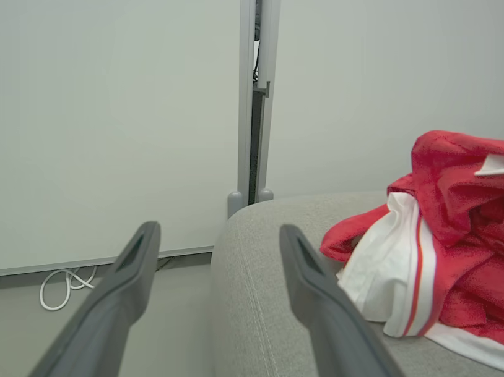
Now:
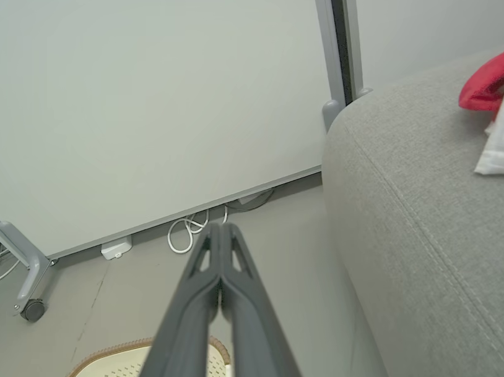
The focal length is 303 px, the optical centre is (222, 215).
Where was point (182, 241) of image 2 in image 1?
[56, 296]
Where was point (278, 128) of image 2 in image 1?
[185, 203]
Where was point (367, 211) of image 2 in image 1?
[234, 323]
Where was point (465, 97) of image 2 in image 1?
[325, 245]
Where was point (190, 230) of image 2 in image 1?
[70, 284]
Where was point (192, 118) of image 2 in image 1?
[101, 173]
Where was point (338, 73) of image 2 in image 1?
[247, 171]
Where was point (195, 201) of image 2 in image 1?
[83, 255]
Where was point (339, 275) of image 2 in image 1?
[212, 363]
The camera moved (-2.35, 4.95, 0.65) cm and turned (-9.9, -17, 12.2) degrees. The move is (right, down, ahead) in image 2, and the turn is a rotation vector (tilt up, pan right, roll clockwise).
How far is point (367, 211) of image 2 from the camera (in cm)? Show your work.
Match in image 1: (234, 323)
Lens distortion: small
Corrected for the turn = (234, 323) rotated by (9.9, 17, -12.2) degrees = (343, 257)
Parallax in y = 257 − 211 = 46 px
Pixels from centre = 257 − 215 = 42 px
Depth = (focal length × move down − pixels from centre × move ahead) / parallax = (303 × 4.95 − 42 × 0.65) / 46 = (1499.85 − 27.3) / 46 = 1472.55 / 46 = 32.0 cm
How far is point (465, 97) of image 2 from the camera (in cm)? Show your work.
Match in image 1: (325, 245)
Lens distortion: too large to triangulate
Depth ≈ 24.6 cm
